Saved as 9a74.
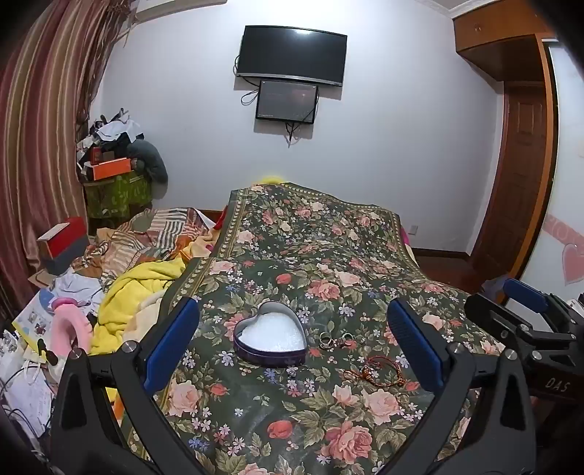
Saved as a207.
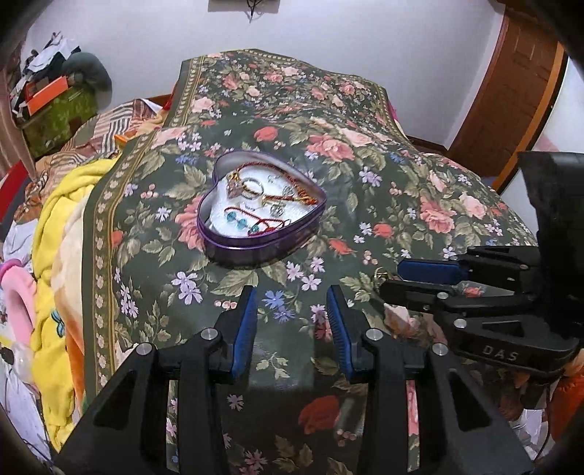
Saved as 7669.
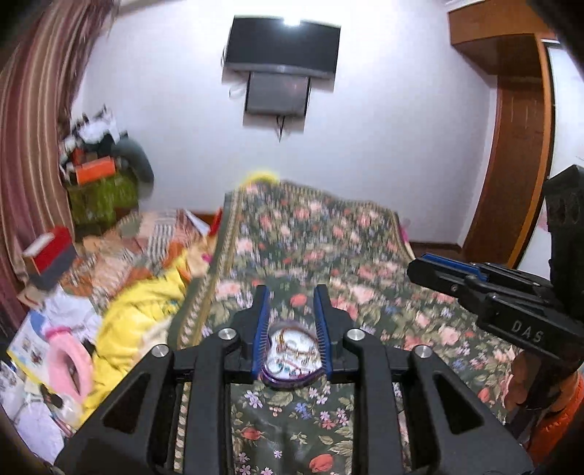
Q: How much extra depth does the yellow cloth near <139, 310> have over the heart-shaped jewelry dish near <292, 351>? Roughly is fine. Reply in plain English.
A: Close to 0.08 meters.
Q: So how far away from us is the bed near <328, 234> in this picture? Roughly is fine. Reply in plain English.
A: It's about 0.77 meters away.
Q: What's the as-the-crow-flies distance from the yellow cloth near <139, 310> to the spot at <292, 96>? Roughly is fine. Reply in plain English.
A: About 1.40 meters, straight-line.
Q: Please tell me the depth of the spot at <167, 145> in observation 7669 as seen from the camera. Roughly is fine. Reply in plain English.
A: It's 1.34 meters away.
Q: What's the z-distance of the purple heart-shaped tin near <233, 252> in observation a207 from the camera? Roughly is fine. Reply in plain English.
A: Around 0.15 meters.
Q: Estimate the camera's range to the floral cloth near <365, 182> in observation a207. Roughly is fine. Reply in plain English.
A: 0.23 meters or so.
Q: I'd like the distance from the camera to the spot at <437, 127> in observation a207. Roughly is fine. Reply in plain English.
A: Looks like 1.69 meters.
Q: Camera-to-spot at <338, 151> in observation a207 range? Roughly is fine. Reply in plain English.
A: Roughly 0.25 meters from the viewpoint.
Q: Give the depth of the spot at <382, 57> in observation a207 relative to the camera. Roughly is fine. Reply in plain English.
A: Approximately 1.13 meters.
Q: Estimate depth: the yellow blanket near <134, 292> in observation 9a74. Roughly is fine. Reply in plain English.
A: It's roughly 0.39 meters from the lens.
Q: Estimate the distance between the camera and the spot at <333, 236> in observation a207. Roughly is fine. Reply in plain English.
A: Roughly 0.20 meters.
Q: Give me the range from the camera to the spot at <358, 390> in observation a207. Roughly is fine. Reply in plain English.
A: Maybe 0.11 meters.
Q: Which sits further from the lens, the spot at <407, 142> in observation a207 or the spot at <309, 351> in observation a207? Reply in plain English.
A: I'd go with the spot at <407, 142> in observation a207.
